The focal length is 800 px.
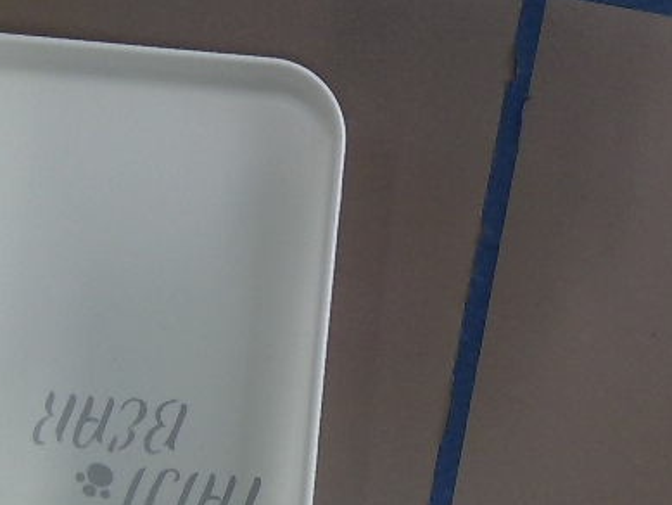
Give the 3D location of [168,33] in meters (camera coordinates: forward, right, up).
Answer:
(0.355, -0.072, 0.094)

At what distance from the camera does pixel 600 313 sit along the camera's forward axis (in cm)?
34.7

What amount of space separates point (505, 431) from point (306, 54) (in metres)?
0.19

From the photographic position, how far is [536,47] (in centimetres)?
35.1

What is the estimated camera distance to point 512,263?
348mm

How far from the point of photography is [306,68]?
13.89 inches

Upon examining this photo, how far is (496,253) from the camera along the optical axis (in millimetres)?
348

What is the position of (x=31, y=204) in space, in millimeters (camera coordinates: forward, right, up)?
(353, -132, 20)

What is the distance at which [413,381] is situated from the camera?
13.66 inches

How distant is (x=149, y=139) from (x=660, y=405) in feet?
0.83

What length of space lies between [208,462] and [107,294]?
8.5cm

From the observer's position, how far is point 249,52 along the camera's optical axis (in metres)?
0.35

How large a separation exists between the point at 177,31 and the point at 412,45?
102mm

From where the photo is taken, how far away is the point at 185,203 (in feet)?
1.15

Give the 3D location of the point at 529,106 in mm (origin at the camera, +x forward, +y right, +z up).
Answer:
(350, 84, 64)

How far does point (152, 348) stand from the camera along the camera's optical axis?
0.35 m

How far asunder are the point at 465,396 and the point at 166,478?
0.445 feet

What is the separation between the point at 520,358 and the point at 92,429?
190mm
